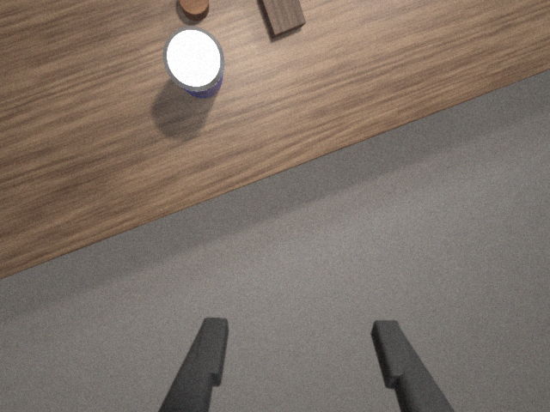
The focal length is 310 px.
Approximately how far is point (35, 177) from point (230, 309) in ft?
3.741

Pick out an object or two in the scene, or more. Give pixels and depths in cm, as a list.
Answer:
- can (194, 61): 27.3 cm
- cylinder (195, 9): 35.3 cm
- block (282, 15): 37.5 cm

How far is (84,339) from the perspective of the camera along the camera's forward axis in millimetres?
1333

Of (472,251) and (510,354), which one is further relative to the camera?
(510,354)

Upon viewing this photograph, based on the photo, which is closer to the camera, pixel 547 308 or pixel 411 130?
pixel 411 130

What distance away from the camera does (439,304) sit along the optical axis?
1620 mm

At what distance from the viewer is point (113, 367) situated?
1.394m

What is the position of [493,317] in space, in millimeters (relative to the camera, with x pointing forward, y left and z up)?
(1712, -1196, -608)

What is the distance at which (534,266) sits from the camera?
5.449ft

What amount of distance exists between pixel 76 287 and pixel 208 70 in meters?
1.313

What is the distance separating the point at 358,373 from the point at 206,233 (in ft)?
3.682

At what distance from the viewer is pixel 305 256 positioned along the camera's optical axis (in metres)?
1.406

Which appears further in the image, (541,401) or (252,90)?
(541,401)

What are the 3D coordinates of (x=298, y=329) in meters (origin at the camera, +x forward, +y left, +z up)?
(1.510, -0.114, -0.595)

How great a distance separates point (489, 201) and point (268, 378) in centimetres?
138.1

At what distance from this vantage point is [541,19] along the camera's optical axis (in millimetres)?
456

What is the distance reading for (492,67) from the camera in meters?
0.464

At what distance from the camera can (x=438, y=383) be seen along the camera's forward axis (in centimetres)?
178.1
